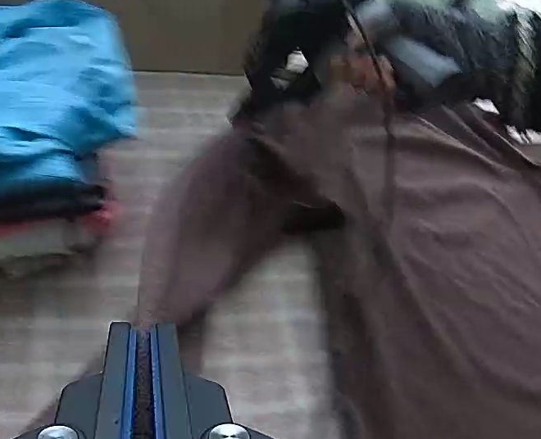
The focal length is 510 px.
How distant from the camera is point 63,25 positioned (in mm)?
421

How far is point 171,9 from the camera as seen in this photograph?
0.562 m

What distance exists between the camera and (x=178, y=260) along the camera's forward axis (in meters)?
0.400

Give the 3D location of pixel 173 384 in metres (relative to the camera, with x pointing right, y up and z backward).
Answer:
(-0.017, -0.032, -0.091)

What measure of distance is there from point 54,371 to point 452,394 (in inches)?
12.34

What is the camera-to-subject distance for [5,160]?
0.937ft

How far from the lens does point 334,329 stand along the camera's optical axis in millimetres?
405

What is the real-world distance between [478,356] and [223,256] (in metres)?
0.249

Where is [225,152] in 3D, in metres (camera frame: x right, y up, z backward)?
(-0.043, 0.065, -0.492)

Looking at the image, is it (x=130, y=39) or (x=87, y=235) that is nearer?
(x=87, y=235)

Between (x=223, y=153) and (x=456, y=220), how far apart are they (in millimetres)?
267

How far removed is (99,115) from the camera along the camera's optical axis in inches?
14.03

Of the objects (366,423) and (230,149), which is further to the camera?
(230,149)

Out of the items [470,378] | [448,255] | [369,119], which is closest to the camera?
[470,378]

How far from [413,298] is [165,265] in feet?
0.728

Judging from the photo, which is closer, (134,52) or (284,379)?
(284,379)

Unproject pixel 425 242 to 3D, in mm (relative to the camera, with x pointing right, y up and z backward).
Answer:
(160, -24, -497)

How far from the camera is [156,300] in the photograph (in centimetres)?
36.9

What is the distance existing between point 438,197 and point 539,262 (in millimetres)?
150

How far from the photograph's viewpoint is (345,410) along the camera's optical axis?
357 mm

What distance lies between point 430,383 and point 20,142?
1.201 feet

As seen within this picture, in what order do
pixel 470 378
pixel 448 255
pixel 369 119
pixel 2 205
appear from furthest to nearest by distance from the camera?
pixel 369 119, pixel 448 255, pixel 470 378, pixel 2 205

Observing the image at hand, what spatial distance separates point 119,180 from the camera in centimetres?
46.0
